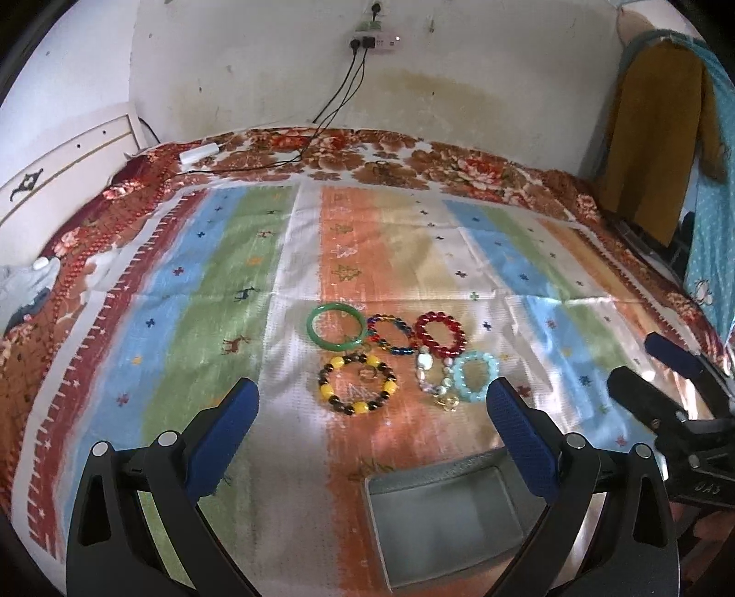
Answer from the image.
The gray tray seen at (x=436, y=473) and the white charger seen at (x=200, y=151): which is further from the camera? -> white charger
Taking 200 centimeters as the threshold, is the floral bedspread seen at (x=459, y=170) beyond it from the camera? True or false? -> False
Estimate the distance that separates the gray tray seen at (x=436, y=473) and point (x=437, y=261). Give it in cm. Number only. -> 36.3
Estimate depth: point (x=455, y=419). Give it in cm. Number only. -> 26.9
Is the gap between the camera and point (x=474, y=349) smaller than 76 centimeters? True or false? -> True
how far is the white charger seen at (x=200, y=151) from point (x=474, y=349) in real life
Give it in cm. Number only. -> 100.1
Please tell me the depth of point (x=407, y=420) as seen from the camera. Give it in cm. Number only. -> 26.4
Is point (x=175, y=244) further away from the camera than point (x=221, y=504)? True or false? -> True
